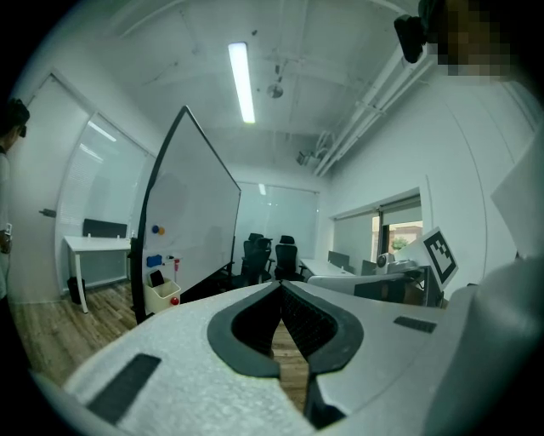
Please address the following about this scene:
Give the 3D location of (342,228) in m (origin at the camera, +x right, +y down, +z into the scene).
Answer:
(1.408, 0.218, 2.525)

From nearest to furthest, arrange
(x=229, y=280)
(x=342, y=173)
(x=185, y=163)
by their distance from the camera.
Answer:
(x=185, y=163)
(x=229, y=280)
(x=342, y=173)

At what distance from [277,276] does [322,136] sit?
9.655ft

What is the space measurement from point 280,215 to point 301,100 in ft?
7.749

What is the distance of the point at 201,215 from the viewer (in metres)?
0.735

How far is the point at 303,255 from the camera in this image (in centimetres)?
280.6

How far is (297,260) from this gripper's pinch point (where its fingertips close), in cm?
284.6

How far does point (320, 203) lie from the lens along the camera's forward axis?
297.7cm

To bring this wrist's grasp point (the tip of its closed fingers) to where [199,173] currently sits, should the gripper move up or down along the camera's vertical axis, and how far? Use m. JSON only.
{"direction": "up", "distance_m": 0.310}

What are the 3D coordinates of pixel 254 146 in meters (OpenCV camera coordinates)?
(-0.566, -1.886, 3.114)

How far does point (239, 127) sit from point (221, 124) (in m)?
0.468

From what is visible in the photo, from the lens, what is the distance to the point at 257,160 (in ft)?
10.129

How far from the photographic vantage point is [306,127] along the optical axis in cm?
252.2

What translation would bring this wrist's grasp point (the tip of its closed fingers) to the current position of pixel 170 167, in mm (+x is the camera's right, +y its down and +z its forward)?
(-443, -264, 312)

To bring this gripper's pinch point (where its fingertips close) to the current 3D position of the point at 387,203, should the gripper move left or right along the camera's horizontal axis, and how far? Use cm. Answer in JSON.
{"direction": "right", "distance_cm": 151.1}

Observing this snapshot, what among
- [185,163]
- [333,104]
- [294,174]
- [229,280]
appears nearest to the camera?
[185,163]

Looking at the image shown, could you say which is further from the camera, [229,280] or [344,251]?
[344,251]

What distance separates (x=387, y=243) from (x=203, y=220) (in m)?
2.129

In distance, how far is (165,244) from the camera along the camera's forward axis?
445mm

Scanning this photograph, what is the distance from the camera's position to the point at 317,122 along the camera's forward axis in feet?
7.566

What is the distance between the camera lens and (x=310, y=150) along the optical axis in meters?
3.126

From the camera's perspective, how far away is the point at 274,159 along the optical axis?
303.5 cm

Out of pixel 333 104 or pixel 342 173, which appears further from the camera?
pixel 342 173

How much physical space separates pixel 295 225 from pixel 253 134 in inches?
104.62

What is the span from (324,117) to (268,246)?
2.711 m

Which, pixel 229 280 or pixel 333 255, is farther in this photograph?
pixel 333 255

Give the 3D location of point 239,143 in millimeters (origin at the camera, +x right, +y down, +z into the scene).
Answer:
(-990, -2018, 3110)
